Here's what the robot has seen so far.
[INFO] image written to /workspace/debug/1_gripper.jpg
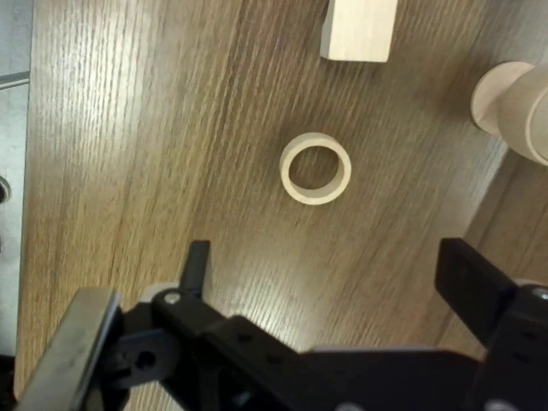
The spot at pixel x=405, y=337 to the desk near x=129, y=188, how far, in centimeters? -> ~22.2 centimeters
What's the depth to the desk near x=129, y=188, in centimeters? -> ~25.5 centimeters
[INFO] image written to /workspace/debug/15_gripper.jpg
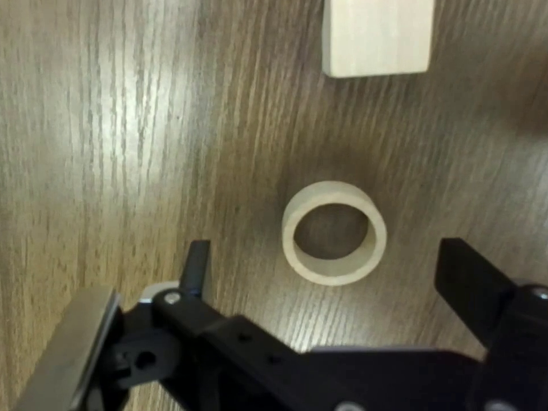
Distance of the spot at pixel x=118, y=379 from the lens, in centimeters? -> ~9.8 centimeters
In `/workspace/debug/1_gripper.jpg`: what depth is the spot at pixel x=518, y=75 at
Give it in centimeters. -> ~22.5 centimeters
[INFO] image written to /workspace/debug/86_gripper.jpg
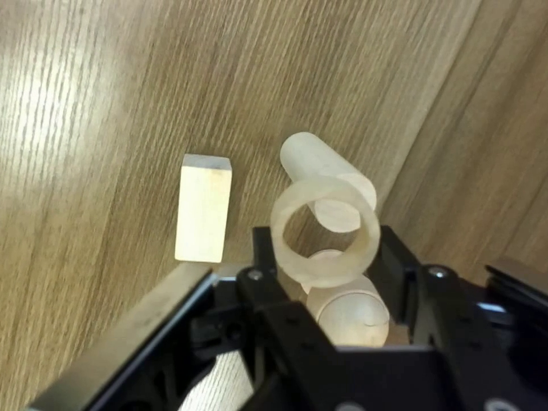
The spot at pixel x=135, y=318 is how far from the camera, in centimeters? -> ~10.0 centimeters
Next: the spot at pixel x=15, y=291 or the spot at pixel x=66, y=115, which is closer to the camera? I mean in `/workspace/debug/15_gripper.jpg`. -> The spot at pixel x=66, y=115
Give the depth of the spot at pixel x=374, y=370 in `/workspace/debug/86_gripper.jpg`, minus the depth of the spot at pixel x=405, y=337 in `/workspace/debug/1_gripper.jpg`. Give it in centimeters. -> -22.5 centimeters
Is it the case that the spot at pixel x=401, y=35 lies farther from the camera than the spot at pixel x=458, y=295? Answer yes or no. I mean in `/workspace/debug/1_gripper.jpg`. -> Yes
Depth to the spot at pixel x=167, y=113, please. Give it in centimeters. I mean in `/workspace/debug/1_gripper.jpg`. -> ~23.8 centimeters
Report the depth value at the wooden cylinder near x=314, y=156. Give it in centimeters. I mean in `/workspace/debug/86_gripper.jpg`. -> ~22.0 centimeters
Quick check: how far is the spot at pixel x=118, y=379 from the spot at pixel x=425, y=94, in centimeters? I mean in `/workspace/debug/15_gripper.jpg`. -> ~13.8 centimeters
